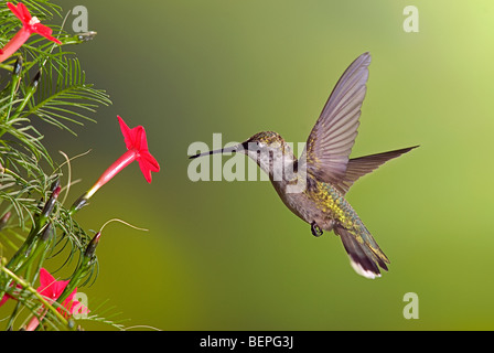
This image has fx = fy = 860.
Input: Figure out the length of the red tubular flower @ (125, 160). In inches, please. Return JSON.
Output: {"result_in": 1.2}
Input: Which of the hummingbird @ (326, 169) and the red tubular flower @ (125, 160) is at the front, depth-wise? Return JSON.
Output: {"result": "red tubular flower"}
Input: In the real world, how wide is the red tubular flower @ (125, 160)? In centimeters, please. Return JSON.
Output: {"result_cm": 2.2}
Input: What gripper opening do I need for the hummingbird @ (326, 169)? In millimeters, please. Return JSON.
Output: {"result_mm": 78}
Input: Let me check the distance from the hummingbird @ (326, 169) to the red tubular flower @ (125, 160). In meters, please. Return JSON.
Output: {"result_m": 0.099}
